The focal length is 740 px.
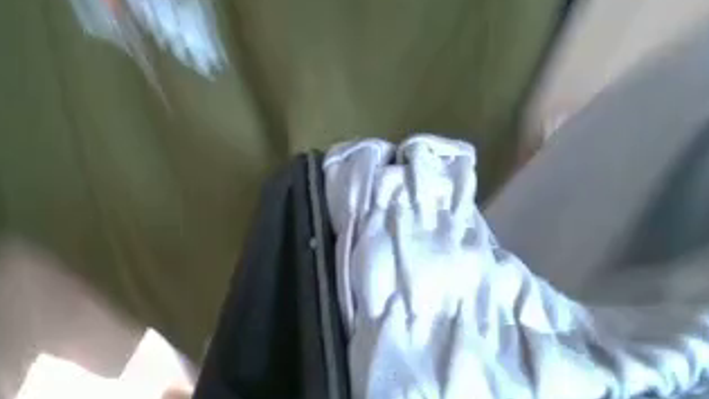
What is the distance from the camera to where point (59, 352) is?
93.6 cm

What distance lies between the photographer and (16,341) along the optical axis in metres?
0.853

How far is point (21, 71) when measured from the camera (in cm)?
54.9

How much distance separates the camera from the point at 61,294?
0.848 m

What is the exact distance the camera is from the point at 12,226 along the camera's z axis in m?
0.682

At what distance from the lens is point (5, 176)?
63.8 cm

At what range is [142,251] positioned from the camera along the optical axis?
1.968ft

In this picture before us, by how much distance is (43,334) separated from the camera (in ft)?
2.935

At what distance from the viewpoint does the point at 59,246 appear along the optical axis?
67.7 centimetres
